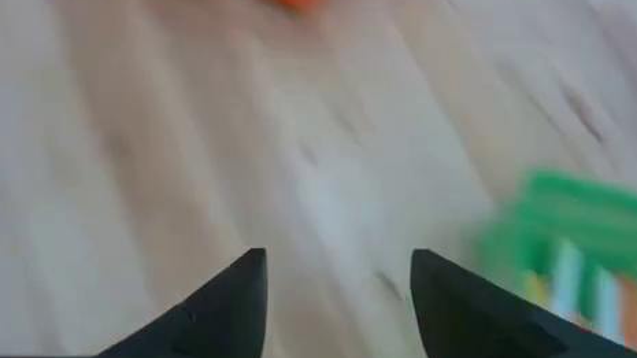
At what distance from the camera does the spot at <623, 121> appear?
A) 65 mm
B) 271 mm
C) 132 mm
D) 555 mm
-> B
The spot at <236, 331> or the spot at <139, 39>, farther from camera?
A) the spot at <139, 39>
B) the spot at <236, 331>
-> A
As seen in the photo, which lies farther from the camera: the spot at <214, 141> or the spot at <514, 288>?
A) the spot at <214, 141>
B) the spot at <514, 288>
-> A
